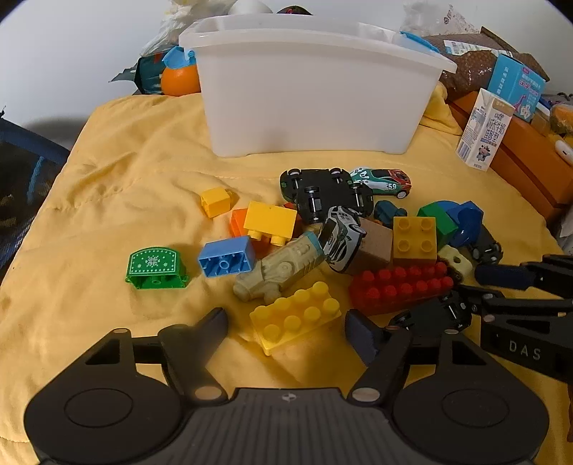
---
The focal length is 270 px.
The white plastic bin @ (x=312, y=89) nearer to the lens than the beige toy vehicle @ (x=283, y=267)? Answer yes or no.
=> No.
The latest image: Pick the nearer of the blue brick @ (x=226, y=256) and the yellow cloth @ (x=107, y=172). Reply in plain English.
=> The blue brick, I think.
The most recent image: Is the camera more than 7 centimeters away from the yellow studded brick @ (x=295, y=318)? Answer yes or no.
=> Yes.
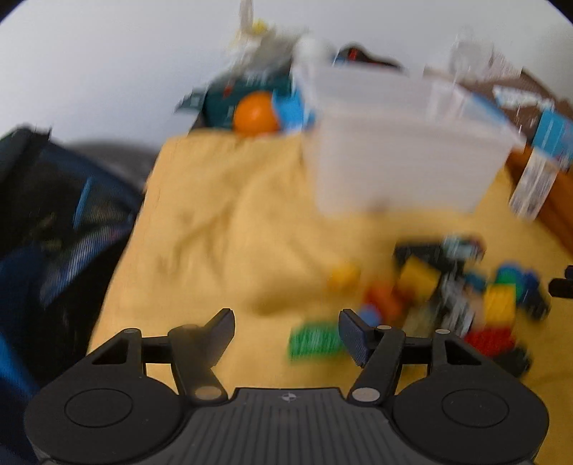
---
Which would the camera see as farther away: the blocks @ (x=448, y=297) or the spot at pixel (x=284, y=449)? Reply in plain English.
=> The blocks @ (x=448, y=297) are further away.
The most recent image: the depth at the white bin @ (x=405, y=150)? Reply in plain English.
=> Approximately 21.9 centimeters.
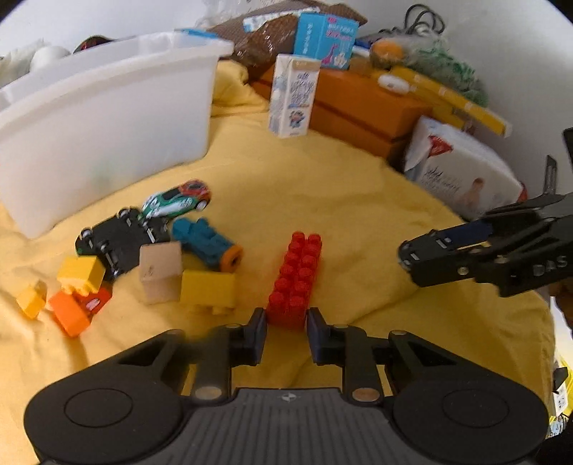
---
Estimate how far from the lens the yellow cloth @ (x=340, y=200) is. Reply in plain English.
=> I'd say 25.0 centimeters.
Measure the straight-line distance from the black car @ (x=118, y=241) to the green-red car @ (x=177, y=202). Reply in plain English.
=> It comes to 6.2 centimeters.
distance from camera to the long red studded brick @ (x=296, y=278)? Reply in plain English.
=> About 16.2 centimeters.
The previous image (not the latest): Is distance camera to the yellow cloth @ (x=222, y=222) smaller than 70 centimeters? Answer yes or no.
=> Yes.
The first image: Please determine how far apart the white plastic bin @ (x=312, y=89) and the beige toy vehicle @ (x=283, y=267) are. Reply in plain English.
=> roughly 16.6 centimeters
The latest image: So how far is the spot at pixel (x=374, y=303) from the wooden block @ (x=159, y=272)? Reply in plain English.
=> That's roughly 14.5 centimeters.
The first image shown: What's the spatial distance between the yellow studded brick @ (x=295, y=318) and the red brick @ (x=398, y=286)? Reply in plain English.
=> Straight line: 6.6 centimeters.
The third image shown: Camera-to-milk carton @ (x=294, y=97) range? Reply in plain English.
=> It's roughly 30.4 centimeters from the lens.
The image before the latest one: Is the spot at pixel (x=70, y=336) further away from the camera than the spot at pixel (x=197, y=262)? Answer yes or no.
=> Yes.
